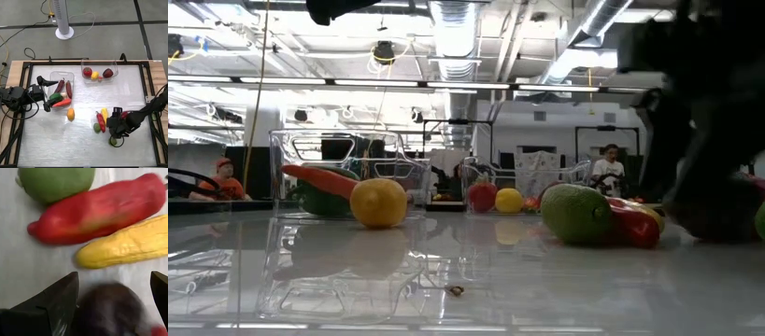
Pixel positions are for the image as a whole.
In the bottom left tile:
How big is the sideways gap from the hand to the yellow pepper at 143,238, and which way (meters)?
It's 0.032 meters to the right.
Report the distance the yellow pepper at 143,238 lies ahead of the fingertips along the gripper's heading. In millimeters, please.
Approx. 47 millimeters.
